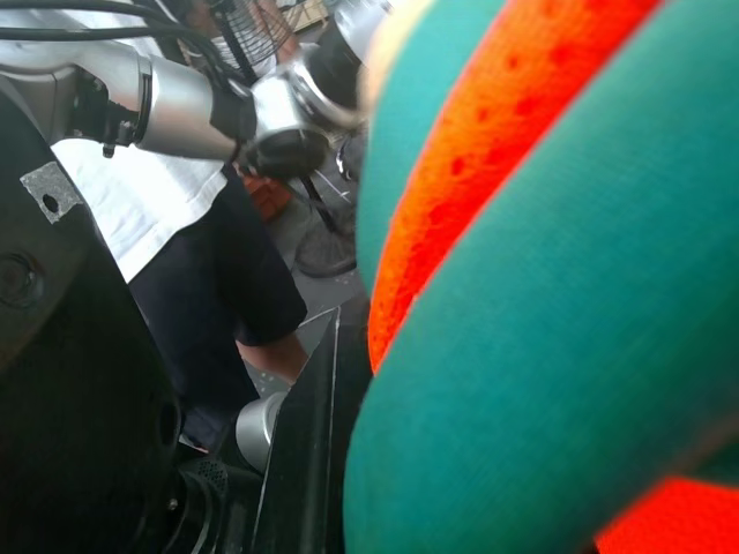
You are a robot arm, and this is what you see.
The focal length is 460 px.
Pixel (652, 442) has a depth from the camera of 5 cm.
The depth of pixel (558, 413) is 5 cm.
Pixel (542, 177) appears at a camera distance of 5 cm.
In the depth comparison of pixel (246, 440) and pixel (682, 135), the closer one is pixel (682, 135).
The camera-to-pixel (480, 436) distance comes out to 5 cm.
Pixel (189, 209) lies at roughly 61 cm from the camera.
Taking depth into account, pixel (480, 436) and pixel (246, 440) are 39 cm apart.
